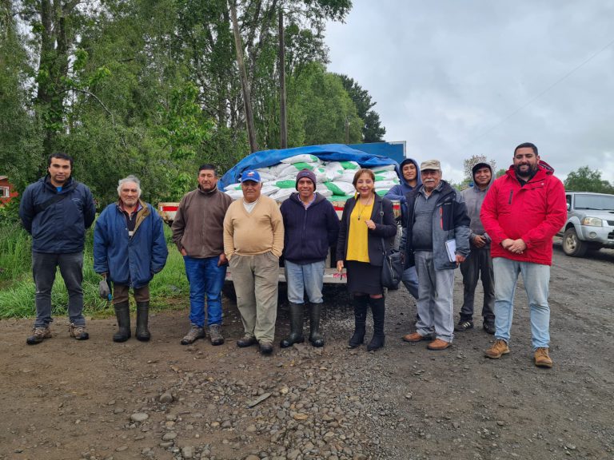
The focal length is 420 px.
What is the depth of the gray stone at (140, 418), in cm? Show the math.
Edge pixels: (129, 417), (148, 417)
True span ≈ 13.2 cm
Apparent span = 148 - 129 = 19 px
Depth = focal length * true span / apparent span = 420 * 13.2 / 19 = 291.8 cm
